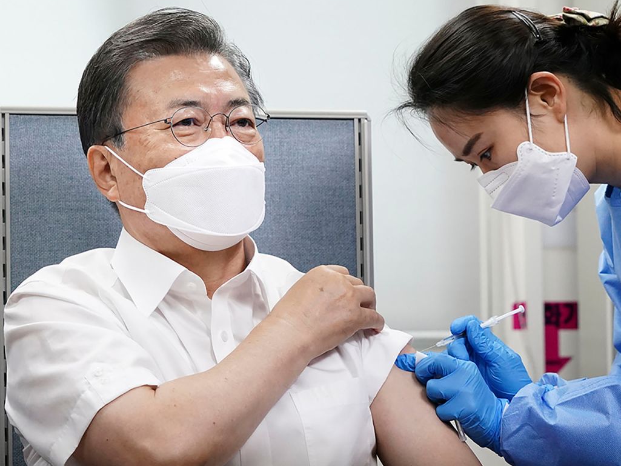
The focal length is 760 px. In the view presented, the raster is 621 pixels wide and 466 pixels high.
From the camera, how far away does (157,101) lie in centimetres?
131

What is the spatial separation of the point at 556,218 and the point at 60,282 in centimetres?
99

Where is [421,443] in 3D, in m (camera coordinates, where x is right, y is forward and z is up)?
(0.19, 1.29, -0.35)

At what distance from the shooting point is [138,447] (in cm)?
104

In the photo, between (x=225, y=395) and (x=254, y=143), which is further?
(x=254, y=143)

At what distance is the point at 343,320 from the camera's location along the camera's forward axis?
4.11 feet

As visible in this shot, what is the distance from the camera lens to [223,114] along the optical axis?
1340 millimetres

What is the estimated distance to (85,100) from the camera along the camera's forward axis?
1.41m

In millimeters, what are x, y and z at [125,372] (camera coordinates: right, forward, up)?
(-265, 1084, -200)

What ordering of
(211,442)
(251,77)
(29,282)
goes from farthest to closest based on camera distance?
(251,77), (29,282), (211,442)

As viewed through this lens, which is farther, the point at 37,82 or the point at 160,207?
the point at 37,82

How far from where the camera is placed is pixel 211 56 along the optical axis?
1385 millimetres

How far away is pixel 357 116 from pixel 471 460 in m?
0.89

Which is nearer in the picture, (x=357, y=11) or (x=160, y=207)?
(x=160, y=207)

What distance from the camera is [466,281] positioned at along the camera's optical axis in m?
2.75

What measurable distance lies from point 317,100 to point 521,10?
119 cm

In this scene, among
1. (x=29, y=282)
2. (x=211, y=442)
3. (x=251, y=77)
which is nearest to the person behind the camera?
(x=211, y=442)

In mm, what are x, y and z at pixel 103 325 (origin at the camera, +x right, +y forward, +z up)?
(-323, 1183, -144)

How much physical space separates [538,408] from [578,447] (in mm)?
88

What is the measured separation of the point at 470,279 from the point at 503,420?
140cm

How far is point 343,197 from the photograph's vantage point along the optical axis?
6.05 ft

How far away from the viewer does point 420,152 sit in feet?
8.95

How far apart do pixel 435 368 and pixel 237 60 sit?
69 centimetres
